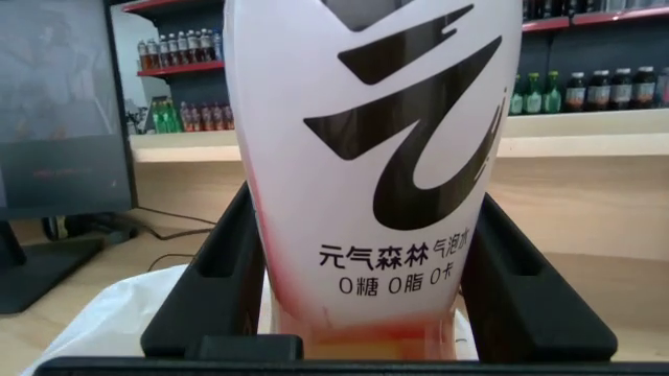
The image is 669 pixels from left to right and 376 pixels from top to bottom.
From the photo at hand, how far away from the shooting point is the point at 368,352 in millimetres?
88

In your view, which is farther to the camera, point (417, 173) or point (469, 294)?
point (469, 294)

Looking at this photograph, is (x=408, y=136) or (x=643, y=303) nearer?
(x=408, y=136)

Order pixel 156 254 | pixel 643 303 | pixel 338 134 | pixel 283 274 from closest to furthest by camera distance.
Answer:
pixel 338 134
pixel 283 274
pixel 643 303
pixel 156 254

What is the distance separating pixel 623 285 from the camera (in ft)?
1.23

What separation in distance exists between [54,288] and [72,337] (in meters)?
0.38

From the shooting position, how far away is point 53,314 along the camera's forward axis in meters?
0.43

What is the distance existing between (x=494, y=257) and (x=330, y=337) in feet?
0.15

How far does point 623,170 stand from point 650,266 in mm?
117

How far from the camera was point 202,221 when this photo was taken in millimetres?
607

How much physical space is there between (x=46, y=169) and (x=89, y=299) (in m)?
0.18

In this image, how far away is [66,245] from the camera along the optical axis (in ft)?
1.91

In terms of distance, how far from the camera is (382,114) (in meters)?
0.06

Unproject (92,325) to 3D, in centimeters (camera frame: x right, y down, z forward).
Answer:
(-14.5, 8.3, 20.9)

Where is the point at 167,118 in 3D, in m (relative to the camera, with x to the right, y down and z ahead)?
(-1.015, -0.439, 2.127)

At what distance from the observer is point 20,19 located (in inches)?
17.59

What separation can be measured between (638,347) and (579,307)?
1.092 feet

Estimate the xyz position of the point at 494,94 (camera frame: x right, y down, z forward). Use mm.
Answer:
(31, -18, 65)

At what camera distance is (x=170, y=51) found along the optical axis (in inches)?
74.67

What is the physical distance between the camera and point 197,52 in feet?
6.24

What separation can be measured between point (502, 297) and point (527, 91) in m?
1.88

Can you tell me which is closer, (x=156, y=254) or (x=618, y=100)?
(x=156, y=254)

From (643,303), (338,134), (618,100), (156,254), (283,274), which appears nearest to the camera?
(338,134)
